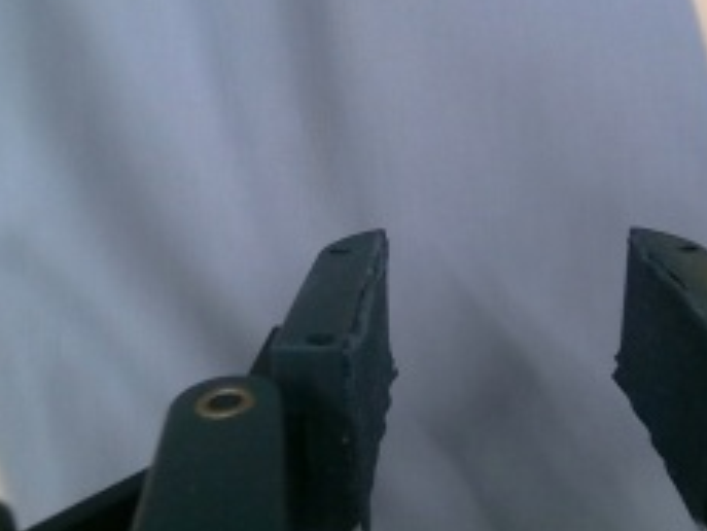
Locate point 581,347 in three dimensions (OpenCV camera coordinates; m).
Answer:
(0.046, 0.017, 0.132)

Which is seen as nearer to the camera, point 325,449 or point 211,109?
point 325,449

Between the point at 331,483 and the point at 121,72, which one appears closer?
the point at 331,483

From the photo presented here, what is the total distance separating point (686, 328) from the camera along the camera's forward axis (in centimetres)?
7.6

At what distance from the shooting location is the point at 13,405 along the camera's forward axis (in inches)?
5.65

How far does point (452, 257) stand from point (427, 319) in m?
0.014

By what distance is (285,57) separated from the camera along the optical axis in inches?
5.93

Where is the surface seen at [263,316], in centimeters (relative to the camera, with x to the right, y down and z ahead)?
(-1.8, 1.0, 14.2)

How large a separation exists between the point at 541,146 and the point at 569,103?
0.012m

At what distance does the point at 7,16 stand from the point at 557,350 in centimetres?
14.1

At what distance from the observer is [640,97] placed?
0.140 m

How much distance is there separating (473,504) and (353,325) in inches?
2.78

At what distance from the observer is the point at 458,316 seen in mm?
136

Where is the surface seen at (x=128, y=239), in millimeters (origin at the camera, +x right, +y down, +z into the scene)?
(-46, -6, 148)

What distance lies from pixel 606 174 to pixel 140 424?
108 mm

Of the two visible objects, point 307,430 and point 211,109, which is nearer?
point 307,430

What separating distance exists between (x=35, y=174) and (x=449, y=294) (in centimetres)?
9.1

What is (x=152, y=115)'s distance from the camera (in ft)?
0.498

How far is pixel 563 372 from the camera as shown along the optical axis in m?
0.132

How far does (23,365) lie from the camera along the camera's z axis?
0.475ft

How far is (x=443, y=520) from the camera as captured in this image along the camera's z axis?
0.427 ft
